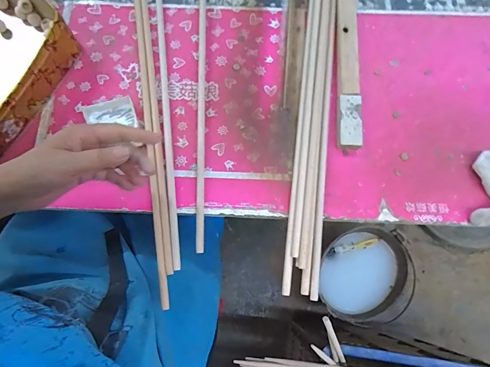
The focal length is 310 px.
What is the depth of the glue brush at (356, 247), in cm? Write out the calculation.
Edge pixels: (326, 254), (380, 239)
Actual span parallel to the image plane ≈ 17.1 cm
Span in the image = √((380 − 326)² + (254 − 239)²) = 56 px
Depth = focal length × actual span / span in the image = 310 × 17.1 / 56 = 94.7 cm
